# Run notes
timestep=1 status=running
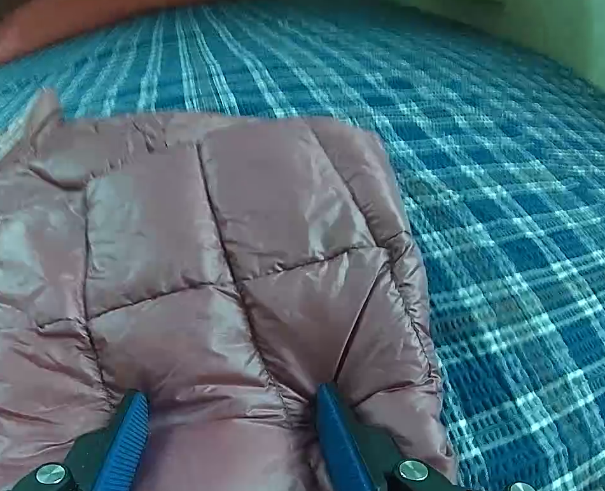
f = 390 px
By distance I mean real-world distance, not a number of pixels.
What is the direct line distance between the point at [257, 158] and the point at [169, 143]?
7.2 centimeters.
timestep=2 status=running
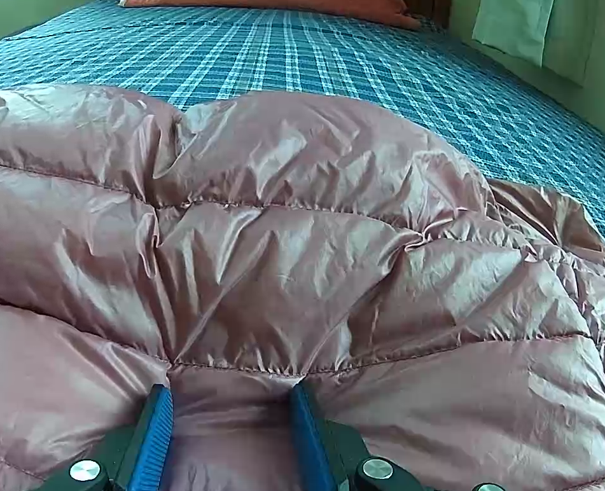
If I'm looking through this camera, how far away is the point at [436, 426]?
10.7 centimeters.
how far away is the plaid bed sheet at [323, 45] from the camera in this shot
63.6 centimeters.
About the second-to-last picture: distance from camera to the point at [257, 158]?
17.3 centimeters.
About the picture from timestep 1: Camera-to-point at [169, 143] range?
21.4 centimeters.
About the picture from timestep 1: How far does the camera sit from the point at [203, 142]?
18.7 centimeters.
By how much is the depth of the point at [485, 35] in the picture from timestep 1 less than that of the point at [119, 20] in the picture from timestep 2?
17.2 centimeters.
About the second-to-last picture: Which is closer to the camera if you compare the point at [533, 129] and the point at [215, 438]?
The point at [215, 438].
